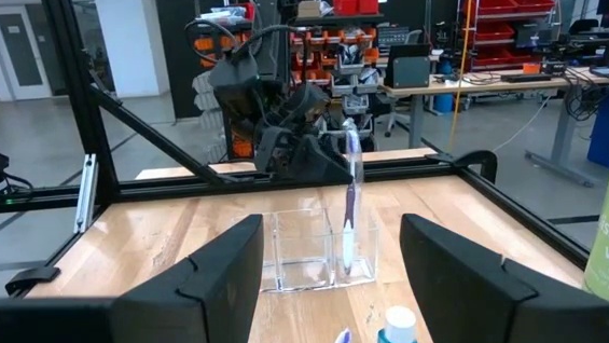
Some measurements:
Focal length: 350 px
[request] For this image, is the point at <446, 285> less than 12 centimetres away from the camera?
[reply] Yes.
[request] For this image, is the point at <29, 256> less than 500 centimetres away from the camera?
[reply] Yes.
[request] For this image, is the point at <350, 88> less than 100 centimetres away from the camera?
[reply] No.
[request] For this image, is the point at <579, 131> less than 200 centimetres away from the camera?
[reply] No.
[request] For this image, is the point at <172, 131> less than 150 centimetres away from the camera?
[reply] No.
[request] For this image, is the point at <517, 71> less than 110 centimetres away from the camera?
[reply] No.
